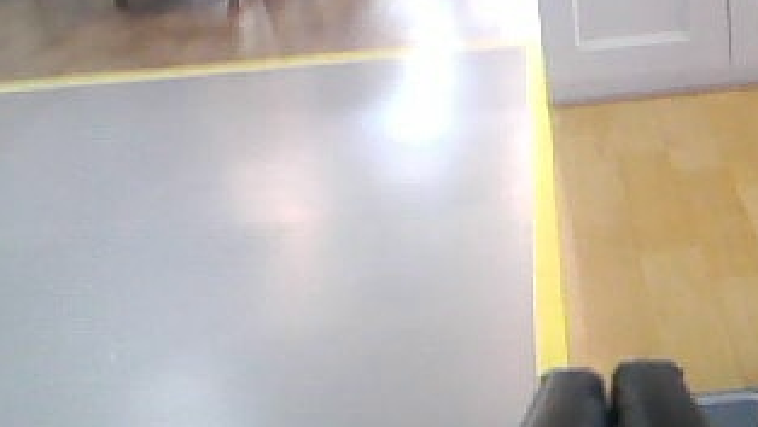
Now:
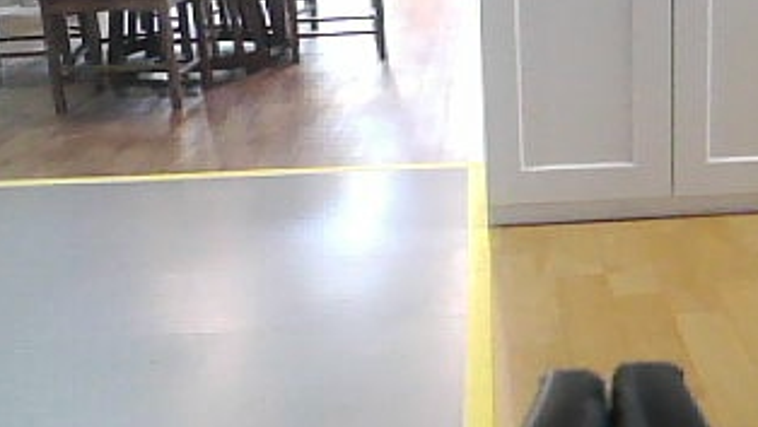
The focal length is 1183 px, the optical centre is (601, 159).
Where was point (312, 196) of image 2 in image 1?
[373, 81]
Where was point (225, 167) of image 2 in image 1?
[286, 54]
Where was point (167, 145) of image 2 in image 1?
[228, 35]
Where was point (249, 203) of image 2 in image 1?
[312, 91]
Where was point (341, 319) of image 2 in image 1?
[409, 204]
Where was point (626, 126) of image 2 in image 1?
out of view
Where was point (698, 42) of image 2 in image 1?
out of view
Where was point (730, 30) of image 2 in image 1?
out of view
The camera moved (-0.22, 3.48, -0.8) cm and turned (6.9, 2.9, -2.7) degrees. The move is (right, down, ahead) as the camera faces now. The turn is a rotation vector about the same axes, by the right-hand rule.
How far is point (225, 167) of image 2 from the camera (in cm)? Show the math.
Same point in image 1: (286, 54)
Lens distortion: small
With the camera's turn undone = (286, 54) rotated by (-6.9, -2.9, 2.7) degrees = (224, 180)
Parallax in y = 180 - 167 = 13 px
Pixels from centre = 180 - 159 = 21 px
Depth = (focal length × move down - pixels from centre × move ahead) / parallax = (1183 × 3.48 - 21 × (-0.8)) / 13 = (4116.84 - (-16.8)) / 13 = 4133.64 / 13 = 318.0 cm
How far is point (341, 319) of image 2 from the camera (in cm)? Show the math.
Same point in image 1: (409, 204)
Lens distortion: small
With the camera's turn undone = (409, 204) rotated by (-6.9, -2.9, 2.7) degrees = (339, 338)
Parallax in y = 338 - 319 = 19 px
Pixels from centre = 338 - 159 = 179 px
Depth = (focal length × move down - pixels from centre × move ahead) / parallax = (1183 × 3.48 - 179 × (-0.8)) / 19 = (4116.84 - (-143.2)) / 19 = 4260.04 / 19 = 224.2 cm
